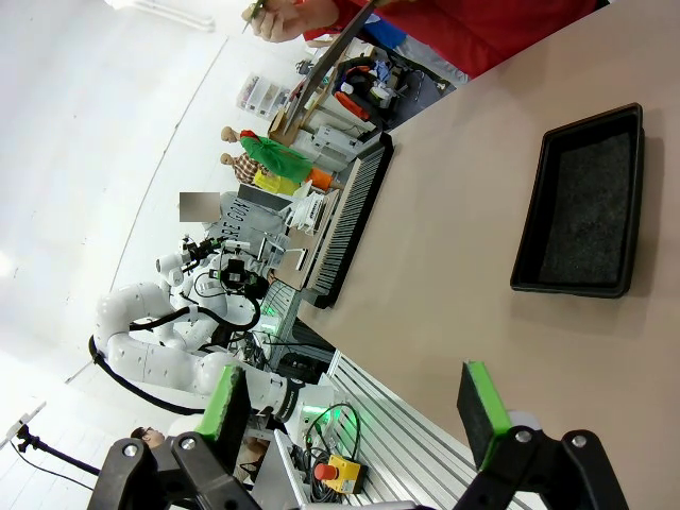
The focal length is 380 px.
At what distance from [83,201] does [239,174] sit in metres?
2.327

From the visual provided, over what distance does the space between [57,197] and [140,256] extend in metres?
1.571

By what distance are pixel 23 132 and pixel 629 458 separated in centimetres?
651.9

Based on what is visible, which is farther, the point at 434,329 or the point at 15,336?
the point at 15,336

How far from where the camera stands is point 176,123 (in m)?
4.844

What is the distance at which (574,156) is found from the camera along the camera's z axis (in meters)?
0.349

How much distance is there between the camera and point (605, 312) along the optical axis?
272 millimetres

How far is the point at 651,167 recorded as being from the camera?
0.856 ft

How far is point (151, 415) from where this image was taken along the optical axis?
4.038 meters

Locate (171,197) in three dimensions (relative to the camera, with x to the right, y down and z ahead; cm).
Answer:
(-241.0, -96.0, 499.5)

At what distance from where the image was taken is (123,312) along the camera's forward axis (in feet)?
3.049

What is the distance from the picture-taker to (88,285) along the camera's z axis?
459.4cm

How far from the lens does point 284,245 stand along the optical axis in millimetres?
2871

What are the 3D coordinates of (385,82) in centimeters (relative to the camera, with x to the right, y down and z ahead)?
(51.0, -214.1, 411.9)

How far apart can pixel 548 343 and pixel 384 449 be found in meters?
0.549

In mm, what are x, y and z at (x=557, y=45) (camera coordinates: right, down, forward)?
(325, -331, 442)

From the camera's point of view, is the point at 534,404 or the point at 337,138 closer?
the point at 534,404

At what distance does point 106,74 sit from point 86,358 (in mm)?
4141

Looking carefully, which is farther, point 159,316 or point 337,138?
point 337,138

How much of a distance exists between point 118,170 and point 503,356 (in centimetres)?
559.4

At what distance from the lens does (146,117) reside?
184.23 inches

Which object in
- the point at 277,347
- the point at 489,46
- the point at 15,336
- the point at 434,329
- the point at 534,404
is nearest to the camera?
the point at 534,404

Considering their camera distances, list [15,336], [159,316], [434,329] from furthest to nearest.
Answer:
[15,336], [159,316], [434,329]
